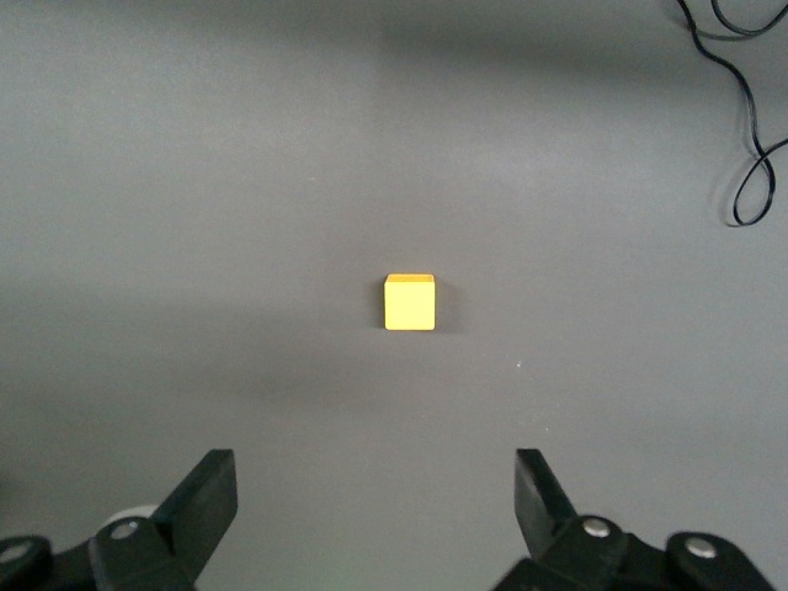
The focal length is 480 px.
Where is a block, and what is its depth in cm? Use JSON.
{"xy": [409, 294], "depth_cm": 47.9}
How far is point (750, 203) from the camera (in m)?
0.497
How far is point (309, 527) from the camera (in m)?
0.596
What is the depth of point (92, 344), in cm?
55.6
